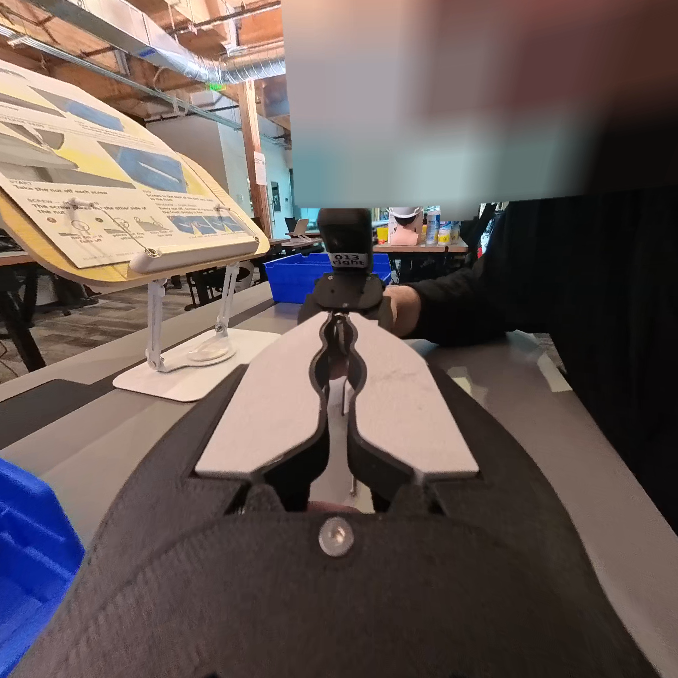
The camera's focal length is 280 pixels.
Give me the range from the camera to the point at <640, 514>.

Estimated at 0.21 m.

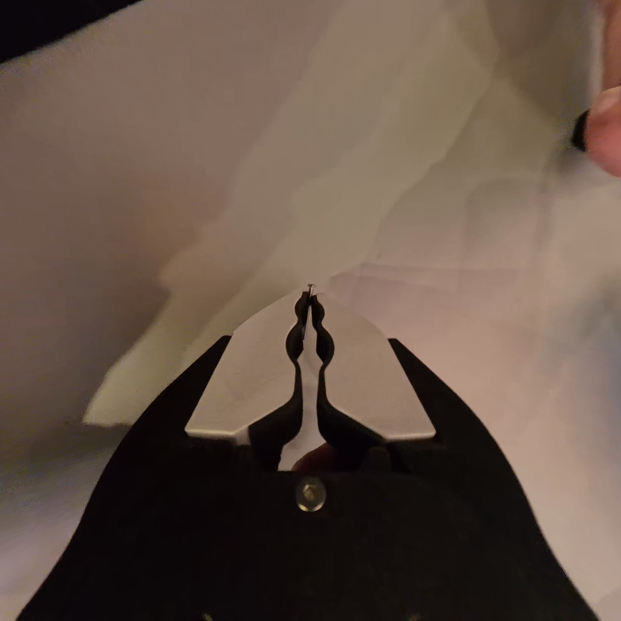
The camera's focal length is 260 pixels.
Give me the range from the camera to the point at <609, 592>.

Estimated at 0.19 m.

